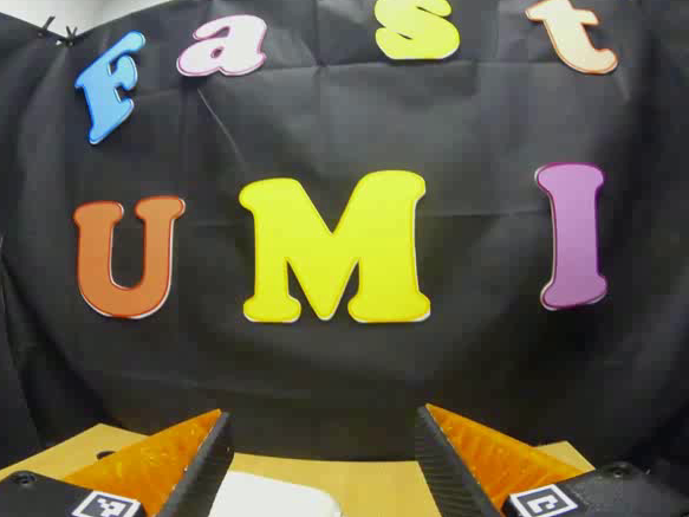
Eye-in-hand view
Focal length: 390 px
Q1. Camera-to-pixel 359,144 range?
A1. Approx. 64.6 cm

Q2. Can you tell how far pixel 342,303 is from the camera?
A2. Approx. 64.4 cm

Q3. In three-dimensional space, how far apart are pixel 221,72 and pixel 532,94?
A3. Approx. 63.9 cm

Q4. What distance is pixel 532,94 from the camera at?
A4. Approx. 60.4 cm

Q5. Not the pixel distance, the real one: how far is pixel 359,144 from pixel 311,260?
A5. Approx. 25.1 cm

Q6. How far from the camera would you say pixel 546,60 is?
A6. Approx. 59.3 cm

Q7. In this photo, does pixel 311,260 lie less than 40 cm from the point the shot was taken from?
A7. No

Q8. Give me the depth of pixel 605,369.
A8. Approx. 60.2 cm

